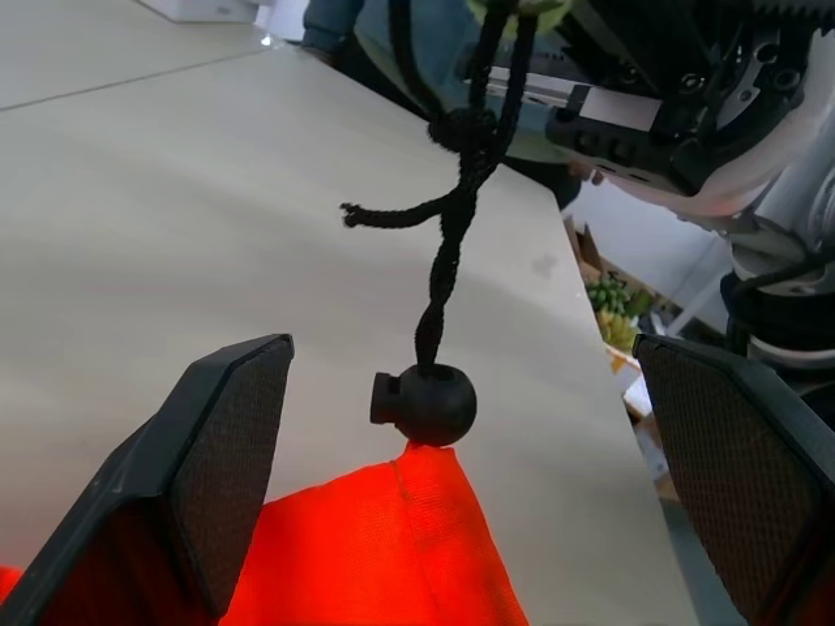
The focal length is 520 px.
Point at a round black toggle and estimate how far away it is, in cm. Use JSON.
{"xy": [424, 403], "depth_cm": 11.6}
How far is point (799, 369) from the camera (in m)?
0.268
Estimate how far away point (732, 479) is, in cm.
7.2
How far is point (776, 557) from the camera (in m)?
0.063
